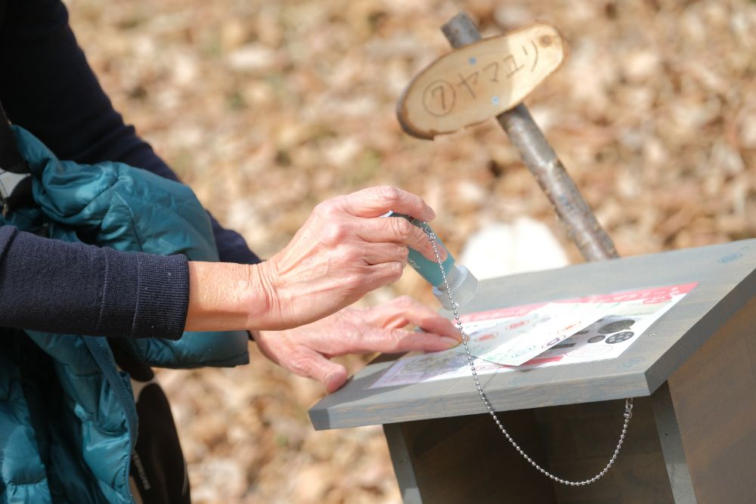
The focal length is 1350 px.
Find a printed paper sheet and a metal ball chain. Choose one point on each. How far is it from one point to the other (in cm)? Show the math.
Printed paper sheet: at (543, 335), depth ≈ 86.1 cm
Metal ball chain: at (485, 399), depth ≈ 80.2 cm
Difference across the image ≈ 5.3 cm
Depth difference = 86.1 - 80.2 = 5.9 cm
Total distance = √(difference across the image² + depth difference²) = √(5.3² + 5.9²) = 7.9 cm
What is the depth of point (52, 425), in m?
0.886
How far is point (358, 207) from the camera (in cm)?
83.3
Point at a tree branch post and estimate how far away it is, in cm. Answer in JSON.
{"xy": [543, 162], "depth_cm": 110.9}
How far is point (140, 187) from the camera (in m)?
0.912
